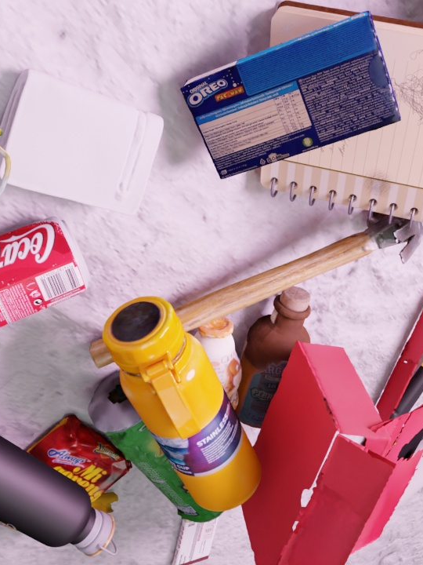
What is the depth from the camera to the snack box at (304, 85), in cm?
54.6
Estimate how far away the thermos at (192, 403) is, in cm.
63.4
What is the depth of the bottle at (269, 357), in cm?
75.2
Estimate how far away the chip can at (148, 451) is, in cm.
75.2
